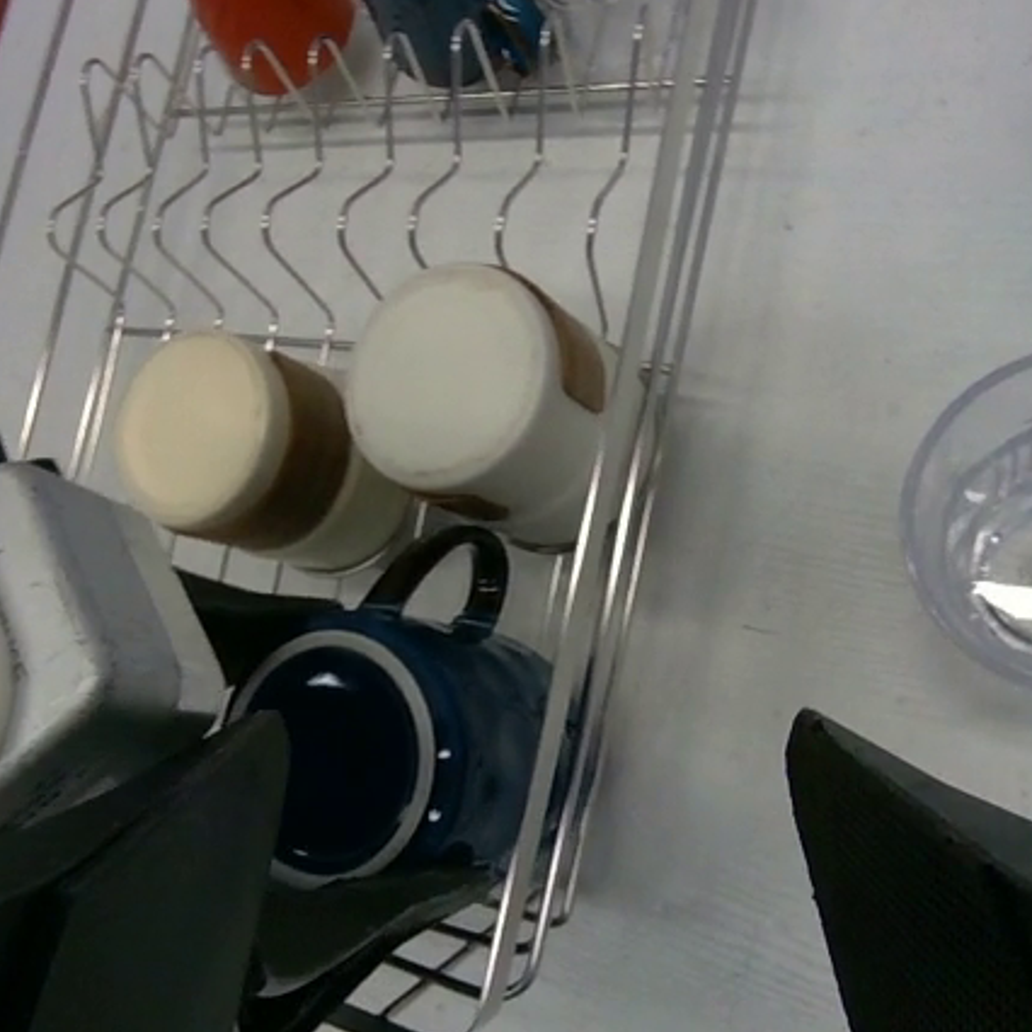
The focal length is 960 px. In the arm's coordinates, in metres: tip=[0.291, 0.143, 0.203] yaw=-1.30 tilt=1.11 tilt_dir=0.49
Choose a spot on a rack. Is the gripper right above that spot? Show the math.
Rack: pixel (207, 204)
Spot straight below the gripper: (767, 736)
Gap right in the picture ≈ -0.250 m
Gap up in the picture ≈ 0.254 m
Picture right, in the arm's axes = (cos(yaw), sin(yaw)) = (cos(-1.30), sin(-1.30)) = (0.267, -0.964)
Picture up, in the arm's axes = (-sin(yaw), cos(yaw)) = (0.964, 0.267)
Move = gap right × picture right + gap up × picture up = -0.250 × (0.267, -0.964) + 0.254 × (0.964, 0.267) = (0.178, 0.309) m
Target = tip + move = (0.291, 0.143) + (0.178, 0.309) = (0.469, 0.452) m
Length of the move = √(0.178² + 0.309²) = 0.357 m
Lined up (within 0.02 m)? 0.357 ≥ 0.02, so no
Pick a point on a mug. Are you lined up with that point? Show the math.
Mug: pixel (410, 718)
Spot straight below the gripper: (767, 736)
Gap right in the picture ≈ -0.069 m
Gap up in the picture ≈ 0.003 m
Picture right, in the arm's axes = (cos(yaw), sin(yaw)) = (cos(-1.30), sin(-1.30)) = (0.267, -0.964)
Picture up, in the arm's axes = (-sin(yaw), cos(yaw)) = (0.964, 0.267)
Move = gap right × picture right + gap up × picture up = -0.069 × (0.267, -0.964) + 0.003 × (0.964, 0.267) = (-0.016, 0.067) m
Target = tip + move = (0.291, 0.143) + (-0.016, 0.067) = (0.275, 0.210) m
Length of the move = √((-0.016)² + 0.067²) = 0.069 m
Lined up (within 0.02 m)? 0.069 ≥ 0.02, so no
